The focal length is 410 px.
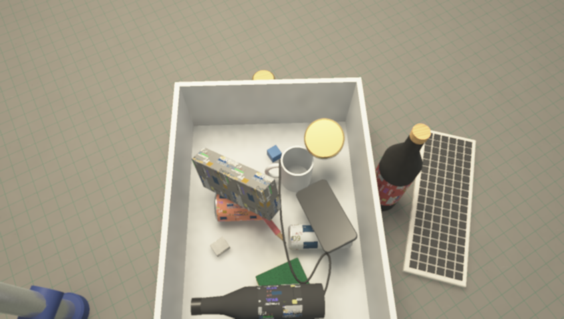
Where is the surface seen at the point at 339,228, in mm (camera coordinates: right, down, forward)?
(114, 138, 820)

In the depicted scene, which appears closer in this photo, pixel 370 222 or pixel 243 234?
pixel 370 222

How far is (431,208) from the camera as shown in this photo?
92.9 centimetres

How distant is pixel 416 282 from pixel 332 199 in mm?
254

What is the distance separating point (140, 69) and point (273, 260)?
62.3 centimetres

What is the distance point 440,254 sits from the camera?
0.884 metres

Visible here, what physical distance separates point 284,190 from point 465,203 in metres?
0.408

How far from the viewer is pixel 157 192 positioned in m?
0.957

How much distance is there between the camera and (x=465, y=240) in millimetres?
901

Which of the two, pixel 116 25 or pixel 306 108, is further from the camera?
pixel 116 25

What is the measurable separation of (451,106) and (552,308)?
0.506 m

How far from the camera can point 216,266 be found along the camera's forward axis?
2.895 ft

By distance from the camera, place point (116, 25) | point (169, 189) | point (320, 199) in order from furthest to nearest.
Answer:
1. point (116, 25)
2. point (320, 199)
3. point (169, 189)

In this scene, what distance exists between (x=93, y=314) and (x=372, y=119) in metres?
0.767

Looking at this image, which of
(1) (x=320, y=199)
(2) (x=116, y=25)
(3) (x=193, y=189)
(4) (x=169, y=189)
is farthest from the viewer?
(2) (x=116, y=25)

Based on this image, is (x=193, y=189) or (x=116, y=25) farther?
(x=116, y=25)

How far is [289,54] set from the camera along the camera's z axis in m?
1.136

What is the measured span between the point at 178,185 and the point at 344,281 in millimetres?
399

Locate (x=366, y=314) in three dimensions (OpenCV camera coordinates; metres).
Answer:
(0.171, 0.316, 0.843)

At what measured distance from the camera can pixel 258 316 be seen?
0.706 m

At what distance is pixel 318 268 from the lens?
0.882 m

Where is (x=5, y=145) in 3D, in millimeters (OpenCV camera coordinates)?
(-671, -33, 1005)

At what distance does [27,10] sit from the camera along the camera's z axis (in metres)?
1.195
